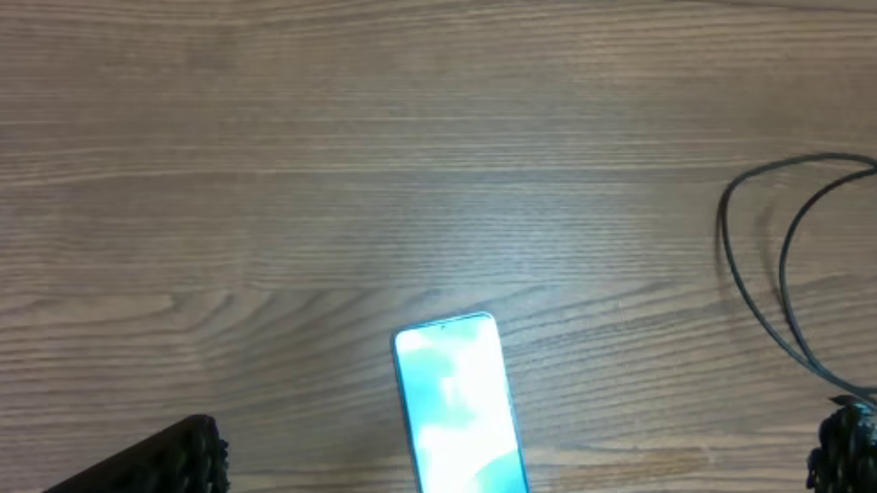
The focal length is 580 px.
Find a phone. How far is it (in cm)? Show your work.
Pixel: (461, 426)
Edge pixels: (409, 443), (514, 423)
Apparent size = sqrt((514 - 409)^2 + (443 - 423)^2) = 107 px
True size ≈ 7.6 cm
Distance = focal length * true size / apparent size = 580 * 7.6 / 107 = 41.2 cm
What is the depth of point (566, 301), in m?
0.45
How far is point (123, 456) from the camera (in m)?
0.07
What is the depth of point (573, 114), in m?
0.49
